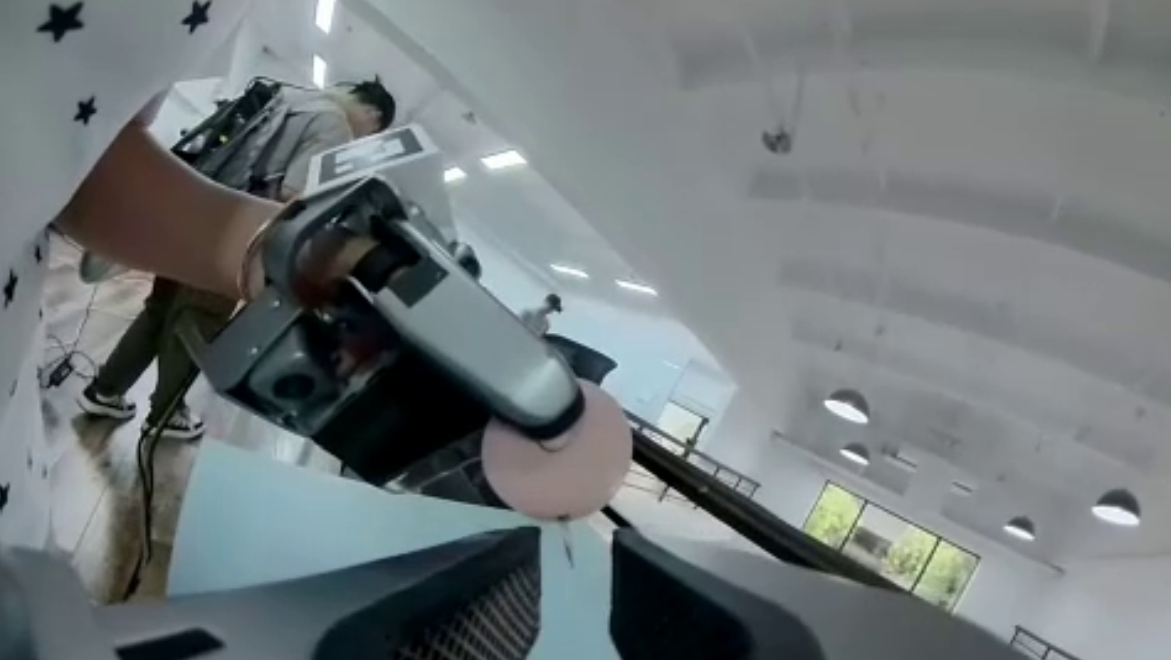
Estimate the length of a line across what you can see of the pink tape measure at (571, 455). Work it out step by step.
Real span ≈ 5.2 cm
Edge pixels: (490, 488), (628, 433)
Span in the image = √((628 - 490)² + (488 - 433)²) = 149 px
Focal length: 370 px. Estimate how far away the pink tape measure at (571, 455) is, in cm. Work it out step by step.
Distance = focal length × real span / span in the image = 370 × 5.2 / 149 = 12.9 cm
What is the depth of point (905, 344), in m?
3.792
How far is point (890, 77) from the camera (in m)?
1.686
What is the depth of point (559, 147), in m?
2.440
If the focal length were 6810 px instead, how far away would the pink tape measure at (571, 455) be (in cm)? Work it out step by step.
Distance = focal length × real span / span in the image = 6810 × 5.2 / 149 = 237.7 cm
